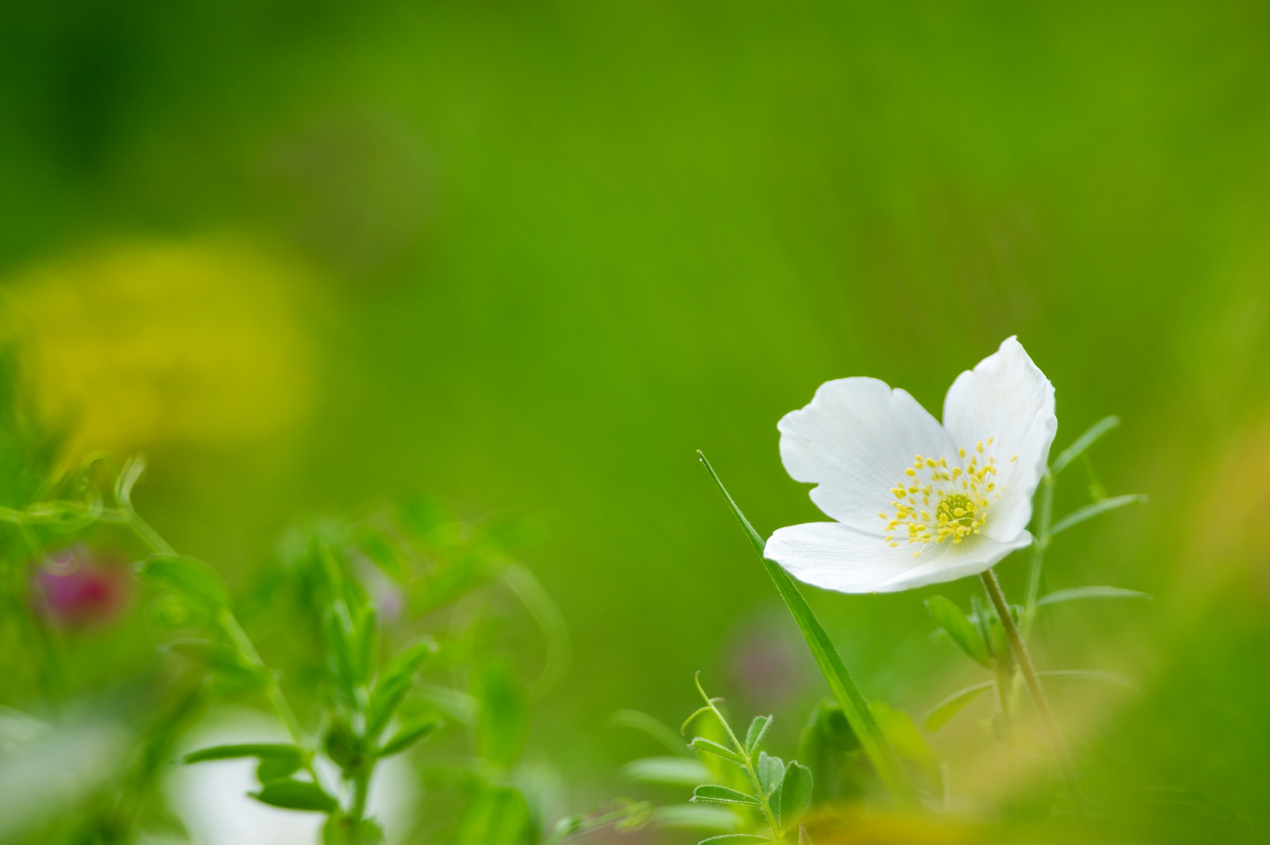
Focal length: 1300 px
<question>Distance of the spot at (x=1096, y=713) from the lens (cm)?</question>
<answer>20.4</answer>
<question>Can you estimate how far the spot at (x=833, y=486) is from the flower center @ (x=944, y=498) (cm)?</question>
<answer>1.6</answer>
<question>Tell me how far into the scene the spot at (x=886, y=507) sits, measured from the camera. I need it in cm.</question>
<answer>19.8</answer>
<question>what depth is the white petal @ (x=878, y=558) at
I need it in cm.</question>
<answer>18.9</answer>
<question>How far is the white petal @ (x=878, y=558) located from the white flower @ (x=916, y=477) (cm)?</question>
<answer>1.6</answer>
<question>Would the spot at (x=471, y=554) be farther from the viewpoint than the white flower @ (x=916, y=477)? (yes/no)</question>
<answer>yes</answer>
